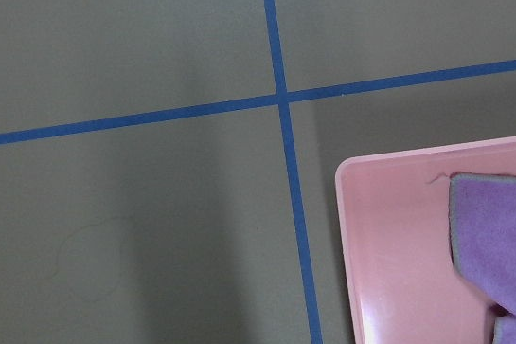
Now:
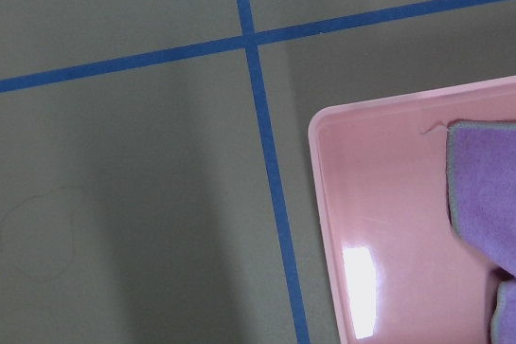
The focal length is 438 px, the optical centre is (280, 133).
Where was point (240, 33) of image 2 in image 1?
[274, 92]
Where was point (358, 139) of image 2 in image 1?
[372, 186]
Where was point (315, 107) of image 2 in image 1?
[337, 157]
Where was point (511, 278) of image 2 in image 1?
[506, 313]
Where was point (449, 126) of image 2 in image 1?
[451, 177]
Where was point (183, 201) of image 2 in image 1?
[219, 234]
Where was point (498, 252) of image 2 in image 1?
[494, 289]
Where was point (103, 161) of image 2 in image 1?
[152, 197]
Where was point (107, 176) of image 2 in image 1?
[154, 210]
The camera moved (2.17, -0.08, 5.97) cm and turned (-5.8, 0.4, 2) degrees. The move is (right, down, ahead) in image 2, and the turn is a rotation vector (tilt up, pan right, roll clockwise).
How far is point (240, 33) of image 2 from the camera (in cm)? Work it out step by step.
In image 1: (274, 92)
Lens distortion: small
Without the rotation = (274, 92) rotated by (5.8, -0.4, -2) degrees = (269, 47)
Shift in x = 269 - 240 = 29 px
Pixels from centre = 269 - 280 = -11 px
Depth = (focal length * move right - pixels from centre * move ahead) / shift = (438 * 2.17 - (-11) * 5.97) / 29 = (950.46 - (-65.67)) / 29 = 1016.13 / 29 = 35.0 cm
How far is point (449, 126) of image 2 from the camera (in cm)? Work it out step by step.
In image 1: (451, 177)
Lens distortion: small
Without the rotation = (451, 177) rotated by (5.8, -0.4, -2) degrees = (447, 127)
Shift in x = 447 - 449 = -2 px, too small to triangulate
Estimated depth ~ 34.8 cm
